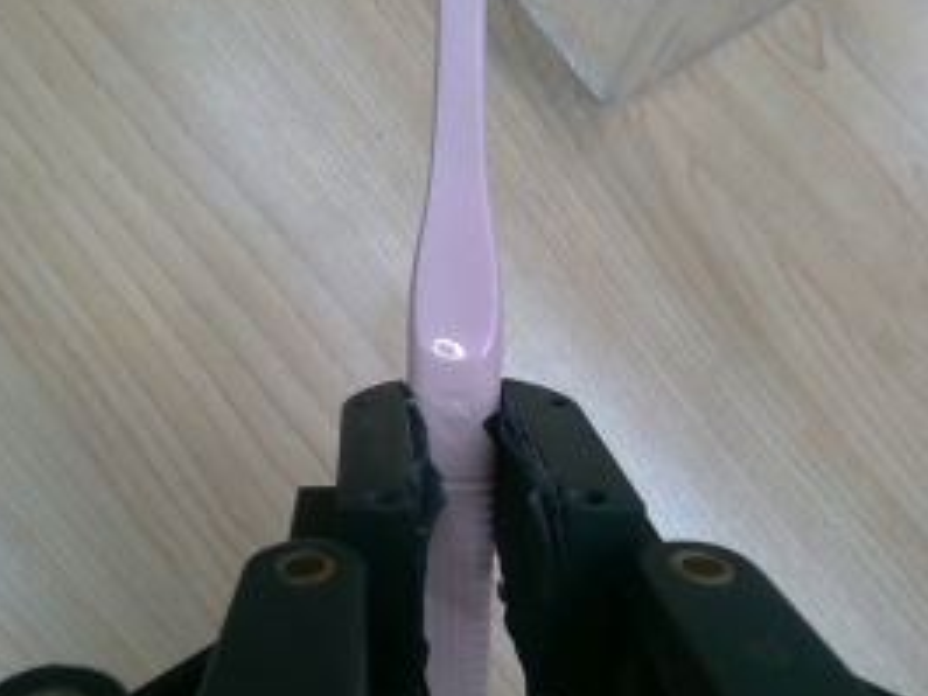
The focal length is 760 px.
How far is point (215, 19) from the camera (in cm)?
22.1
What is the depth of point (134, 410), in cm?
20.1
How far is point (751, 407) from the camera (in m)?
0.200
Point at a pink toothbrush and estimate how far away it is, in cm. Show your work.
Pixel: (456, 246)
Edges: (414, 401), (494, 402)
Apparent span = sqrt((494 - 414)^2 + (402 - 401)^2) = 80 px
True span: about 1.1 cm
Distance = focal length * true span / apparent span = 760 * 1.1 / 80 = 10.5 cm
